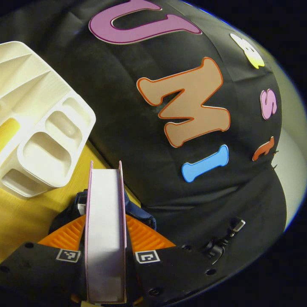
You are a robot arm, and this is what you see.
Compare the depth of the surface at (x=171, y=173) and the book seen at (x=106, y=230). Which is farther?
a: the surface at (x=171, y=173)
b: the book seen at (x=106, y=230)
a: the surface at (x=171, y=173)
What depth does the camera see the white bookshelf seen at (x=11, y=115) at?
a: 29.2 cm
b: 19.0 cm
b: 19.0 cm
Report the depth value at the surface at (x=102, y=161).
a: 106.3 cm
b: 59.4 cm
b: 59.4 cm
